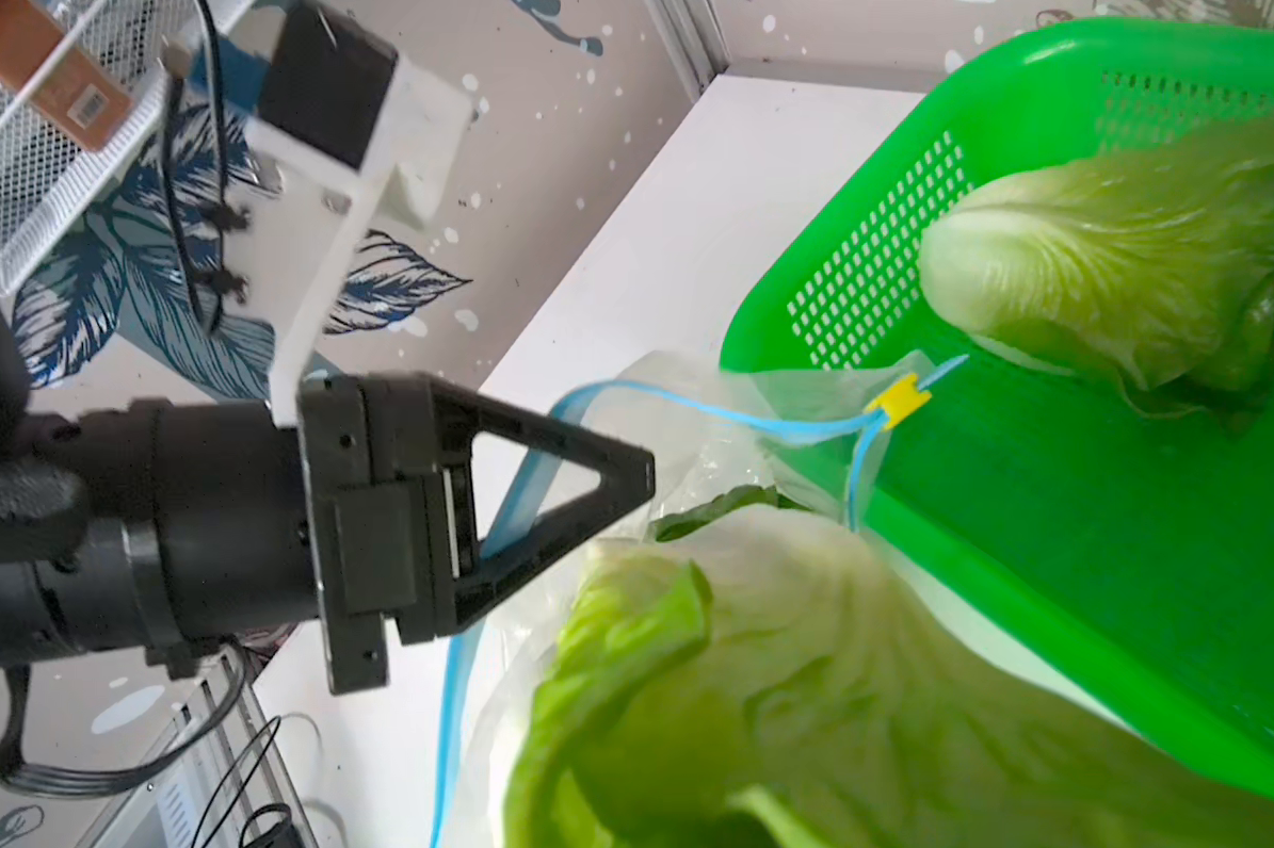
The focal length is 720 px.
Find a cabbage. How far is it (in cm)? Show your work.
Position in the image: (1145, 265)
Endpoints: (1128, 151), (1192, 409)
Size in the image = √((1192 - 1128)² + (409 - 151)²) = 266 px
Physical size ≈ 11.8 cm
Distance = focal length × physical size / size in the image = 720 × 11.8 / 266 = 31.9 cm
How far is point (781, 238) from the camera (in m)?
0.558
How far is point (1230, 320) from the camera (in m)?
0.287
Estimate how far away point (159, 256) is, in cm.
55.1
